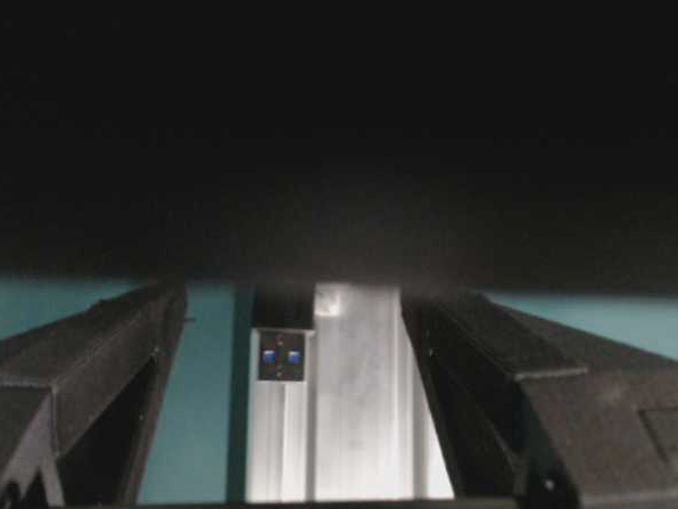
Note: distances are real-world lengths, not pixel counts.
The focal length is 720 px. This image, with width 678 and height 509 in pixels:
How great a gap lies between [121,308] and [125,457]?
0.03 metres

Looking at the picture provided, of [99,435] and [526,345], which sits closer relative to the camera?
[526,345]

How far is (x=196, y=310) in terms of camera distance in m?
0.22

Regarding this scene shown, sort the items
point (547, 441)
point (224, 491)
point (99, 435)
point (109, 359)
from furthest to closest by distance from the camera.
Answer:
point (224, 491) → point (99, 435) → point (109, 359) → point (547, 441)

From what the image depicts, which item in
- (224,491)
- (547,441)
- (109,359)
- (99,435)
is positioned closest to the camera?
(547,441)

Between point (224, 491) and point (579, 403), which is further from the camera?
point (224, 491)

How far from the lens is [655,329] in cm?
21.6

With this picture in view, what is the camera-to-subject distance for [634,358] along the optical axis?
0.296 ft

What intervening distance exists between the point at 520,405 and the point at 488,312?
0.100 ft

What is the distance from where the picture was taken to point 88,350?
3.81 inches

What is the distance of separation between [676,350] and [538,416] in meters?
0.16

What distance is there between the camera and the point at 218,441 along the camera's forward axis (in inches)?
8.54

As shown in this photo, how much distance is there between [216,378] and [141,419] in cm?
8.6

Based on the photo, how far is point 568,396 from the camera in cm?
8.2

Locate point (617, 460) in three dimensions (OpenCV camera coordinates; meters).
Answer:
(0.027, 0.020, 0.073)

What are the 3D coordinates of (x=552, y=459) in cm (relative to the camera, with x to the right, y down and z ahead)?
(2.2, 2.1, 7.5)

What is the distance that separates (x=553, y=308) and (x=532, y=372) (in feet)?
0.45

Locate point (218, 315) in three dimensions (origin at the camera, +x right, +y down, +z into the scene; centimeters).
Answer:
(-3.6, 1.9, 21.8)

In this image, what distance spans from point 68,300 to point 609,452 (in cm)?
18.0

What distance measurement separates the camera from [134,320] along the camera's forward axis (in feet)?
0.38

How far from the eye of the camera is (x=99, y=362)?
10.0 centimetres

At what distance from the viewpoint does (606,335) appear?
0.22 meters

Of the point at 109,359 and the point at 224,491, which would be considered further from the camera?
the point at 224,491
